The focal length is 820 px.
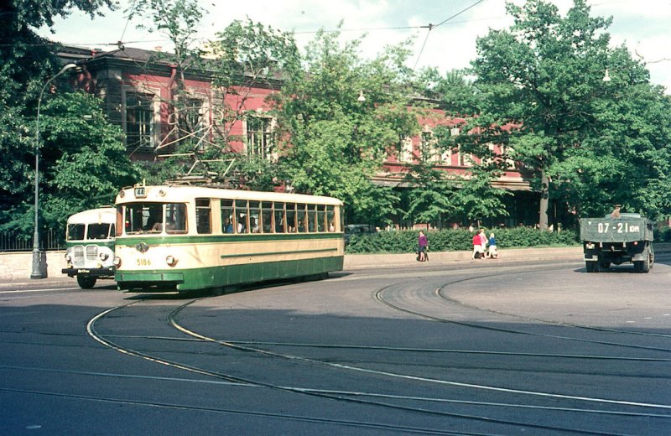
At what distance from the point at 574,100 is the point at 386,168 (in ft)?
44.1

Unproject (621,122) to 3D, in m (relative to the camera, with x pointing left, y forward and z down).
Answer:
(-17.88, 51.44, -5.94)

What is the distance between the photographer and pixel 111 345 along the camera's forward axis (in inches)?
465

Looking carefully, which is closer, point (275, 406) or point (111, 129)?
point (275, 406)

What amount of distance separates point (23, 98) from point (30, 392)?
27092 millimetres

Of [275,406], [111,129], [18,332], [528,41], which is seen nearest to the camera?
[275,406]

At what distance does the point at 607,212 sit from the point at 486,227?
8.22 metres

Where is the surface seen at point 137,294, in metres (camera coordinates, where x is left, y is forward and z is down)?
(5.43, 22.56, 2.10)

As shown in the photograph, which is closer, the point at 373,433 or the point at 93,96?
the point at 373,433

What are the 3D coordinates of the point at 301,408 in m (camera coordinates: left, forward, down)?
(0.31, 7.49, 1.74)

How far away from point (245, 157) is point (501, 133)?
2054cm

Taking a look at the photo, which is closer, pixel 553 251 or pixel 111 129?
pixel 111 129

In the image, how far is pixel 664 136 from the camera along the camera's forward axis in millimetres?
54656

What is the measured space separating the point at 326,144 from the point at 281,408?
101 ft

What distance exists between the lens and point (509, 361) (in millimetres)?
10102

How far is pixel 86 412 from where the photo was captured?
7.36m

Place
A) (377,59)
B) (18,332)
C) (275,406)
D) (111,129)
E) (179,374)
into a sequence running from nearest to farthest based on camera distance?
(275,406)
(179,374)
(18,332)
(111,129)
(377,59)

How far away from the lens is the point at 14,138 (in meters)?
31.3

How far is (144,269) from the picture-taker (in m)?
19.7

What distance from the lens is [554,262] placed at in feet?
136

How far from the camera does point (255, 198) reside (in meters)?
23.2

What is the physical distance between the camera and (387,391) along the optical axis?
326 inches

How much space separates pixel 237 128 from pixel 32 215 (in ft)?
47.3
